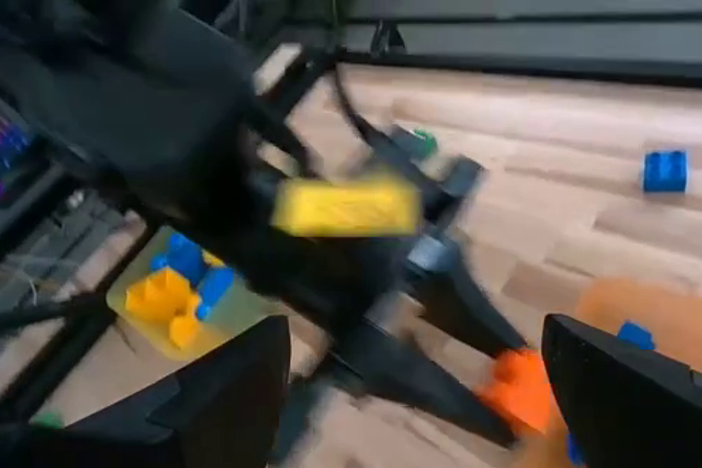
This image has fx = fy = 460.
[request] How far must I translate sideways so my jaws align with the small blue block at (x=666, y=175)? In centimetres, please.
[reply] Maybe 23.9 cm to the right.
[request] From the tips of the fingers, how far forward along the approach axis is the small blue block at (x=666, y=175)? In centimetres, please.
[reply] The small blue block at (x=666, y=175) is 29.9 cm ahead.
